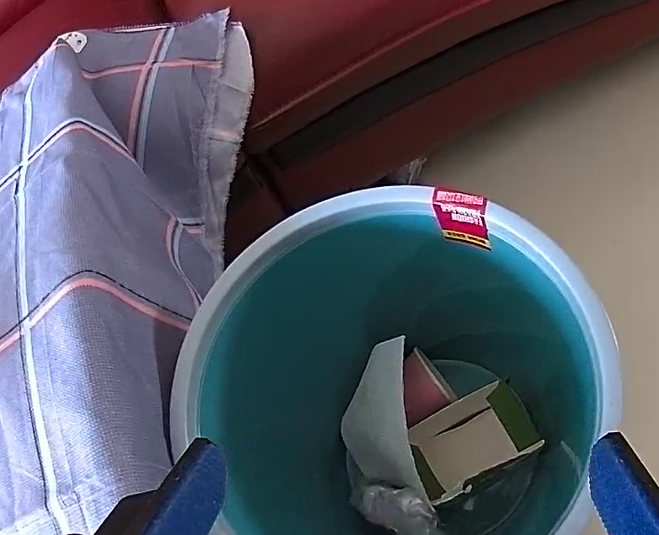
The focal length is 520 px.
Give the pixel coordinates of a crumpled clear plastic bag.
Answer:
(404,508)

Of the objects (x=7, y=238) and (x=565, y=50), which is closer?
(x=7, y=238)

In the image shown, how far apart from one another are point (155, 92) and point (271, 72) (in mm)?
111

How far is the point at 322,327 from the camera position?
0.368 m

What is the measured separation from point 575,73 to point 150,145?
1.897 feet

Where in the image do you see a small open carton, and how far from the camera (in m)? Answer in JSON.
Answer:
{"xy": [469, 441], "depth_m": 0.357}

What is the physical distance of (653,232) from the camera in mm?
648

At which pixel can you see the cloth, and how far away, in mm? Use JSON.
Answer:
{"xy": [20, 286], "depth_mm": 286}

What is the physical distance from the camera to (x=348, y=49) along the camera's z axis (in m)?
0.475

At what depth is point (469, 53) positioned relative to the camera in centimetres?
55.1

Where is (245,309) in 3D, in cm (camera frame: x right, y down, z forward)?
(-5.1, 2.5, 30.9)

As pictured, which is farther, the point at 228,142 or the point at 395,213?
the point at 228,142

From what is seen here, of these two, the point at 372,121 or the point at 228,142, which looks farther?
the point at 372,121

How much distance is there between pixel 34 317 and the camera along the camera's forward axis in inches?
10.55

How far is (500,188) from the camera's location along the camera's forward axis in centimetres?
75.7

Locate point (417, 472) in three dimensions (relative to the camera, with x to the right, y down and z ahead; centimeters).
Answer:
(6.4, 15.5, 36.7)

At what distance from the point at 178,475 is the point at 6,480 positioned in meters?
0.212

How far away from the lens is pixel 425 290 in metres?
0.356

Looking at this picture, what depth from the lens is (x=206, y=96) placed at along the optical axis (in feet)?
1.496

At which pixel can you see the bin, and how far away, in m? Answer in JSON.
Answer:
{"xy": [246, 318], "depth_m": 0.311}

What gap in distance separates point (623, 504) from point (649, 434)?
591 mm
